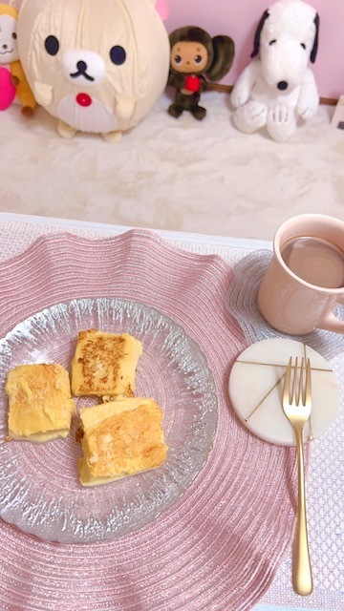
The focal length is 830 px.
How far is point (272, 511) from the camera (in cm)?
71.9
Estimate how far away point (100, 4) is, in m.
1.29
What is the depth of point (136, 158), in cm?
149.3
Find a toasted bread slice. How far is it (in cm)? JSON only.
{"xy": [120, 440], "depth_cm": 71.0}
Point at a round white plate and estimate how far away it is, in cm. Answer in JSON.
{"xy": [268, 389], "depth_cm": 76.2}
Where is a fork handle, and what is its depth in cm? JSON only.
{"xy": [301, 529], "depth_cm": 70.1}
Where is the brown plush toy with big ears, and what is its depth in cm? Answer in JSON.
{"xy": [195, 66], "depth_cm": 150.4}
